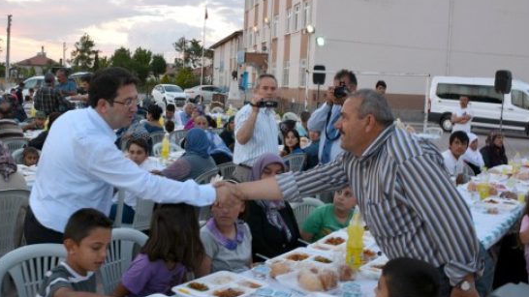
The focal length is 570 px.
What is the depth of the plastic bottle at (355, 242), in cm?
356.2
